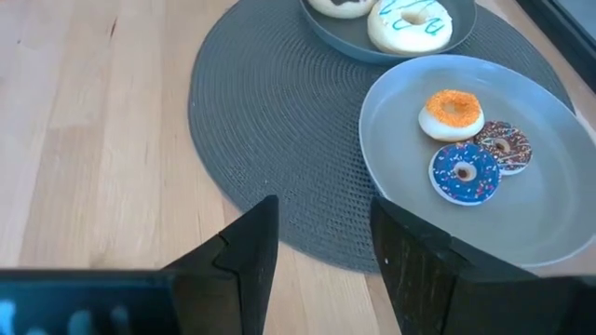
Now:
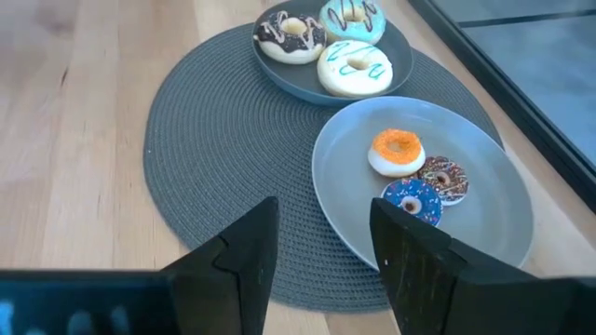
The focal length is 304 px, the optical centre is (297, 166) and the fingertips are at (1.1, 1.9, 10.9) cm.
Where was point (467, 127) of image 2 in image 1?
[536, 90]
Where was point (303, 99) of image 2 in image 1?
[350, 56]
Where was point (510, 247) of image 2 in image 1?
[576, 223]
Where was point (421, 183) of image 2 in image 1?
[478, 149]
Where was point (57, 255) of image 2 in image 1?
[110, 199]
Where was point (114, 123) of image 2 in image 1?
[160, 75]
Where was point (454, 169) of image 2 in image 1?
[517, 137]
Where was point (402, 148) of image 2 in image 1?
[459, 110]
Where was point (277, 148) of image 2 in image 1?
[322, 105]
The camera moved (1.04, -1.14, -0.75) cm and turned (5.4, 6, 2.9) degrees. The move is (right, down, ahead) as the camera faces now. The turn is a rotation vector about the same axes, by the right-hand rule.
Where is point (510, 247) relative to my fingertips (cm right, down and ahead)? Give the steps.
Same point in image 1: (576, 223)
Lens distortion: small
Without the rotation = (576, 223) rotated by (-5.4, -6, -2.9) degrees = (530, 234)
Disparity in x = 530 − 510 = 20 px
Pixels from centre = 530 − 297 = 233 px
Depth = (focal length × move right − pixels from centre × move ahead) / disparity = (304 × 1.04 − 233 × (-0.75)) / 20 = (316.16 − (-174.75)) / 20 = 490.91 / 20 = 24.5 cm
Right of the camera ≈ 17.4 cm
Down from the camera ≈ 6.6 cm
Offset = (right, down, depth) − fingertips = (17.4, 6.6, 24.5) − (1.1, 1.9, 10.9) = (16.3, 4.7, 13.6) cm
Between the fingers? no
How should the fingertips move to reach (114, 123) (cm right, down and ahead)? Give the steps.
Same point in image 1: (160, 75)
Lens distortion: small
Without the rotation = (160, 75) rotated by (-5.4, -6, -2.9) degrees = (119, 109)
Disparity in y = 109 − 123 = -14 px
Pixels from centre = 109 − 166 = -57 px
Depth = (focal length × move down − pixels from centre × move ahead) / disparity = (304 × (-1.14) − (-57) × (-0.75)) / (-14) = (-346.56 − 42.75) / (-14) = -389.31 / (-14) = 27.8 cm
Right of the camera ≈ -16.9 cm
Down from the camera ≈ -4.0 cm
Offset = (right, down, depth) − fingertips = (-16.9, -4.0, 27.8) − (1.1, 1.9, 10.9) = (-18.0, -5.9, 16.9) cm
Between the fingers? no
